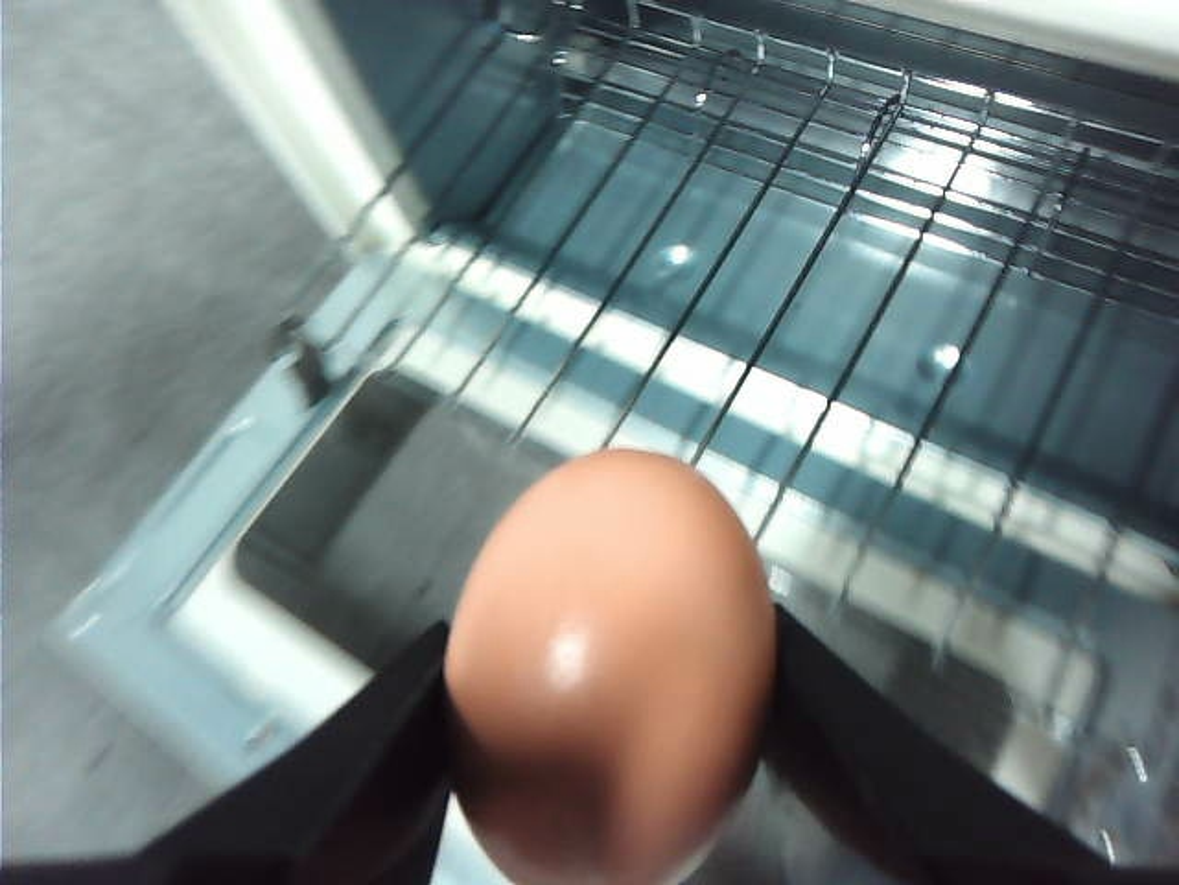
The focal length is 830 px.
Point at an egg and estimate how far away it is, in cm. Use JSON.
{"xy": [612, 644], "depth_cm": 9.1}
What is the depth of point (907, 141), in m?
0.299
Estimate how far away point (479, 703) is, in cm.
9.5
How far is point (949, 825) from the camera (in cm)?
7.0
